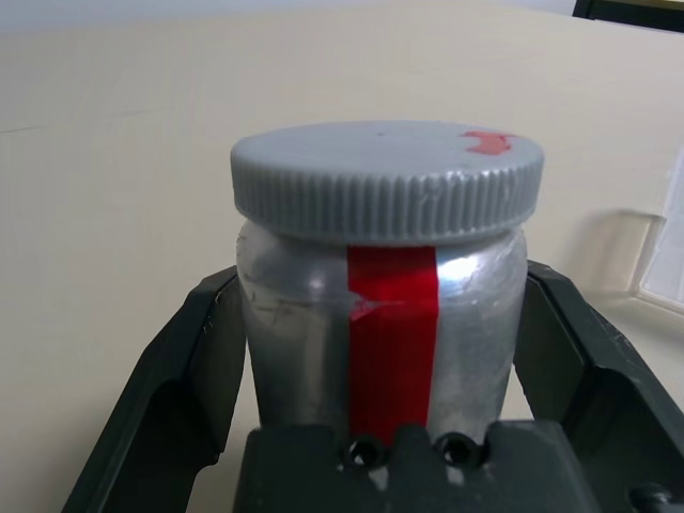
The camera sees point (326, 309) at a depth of 7.8 centimeters.
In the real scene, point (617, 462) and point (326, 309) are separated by 5.9 centimeters, point to point.
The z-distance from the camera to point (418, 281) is 7.6 centimeters.
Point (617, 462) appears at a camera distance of 7.6 centimeters.
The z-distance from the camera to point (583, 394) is 8.1 centimeters.
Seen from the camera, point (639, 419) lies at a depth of 7.1 centimeters.
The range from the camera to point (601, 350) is 8.1 centimeters.
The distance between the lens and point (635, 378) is 7.4 centimeters.
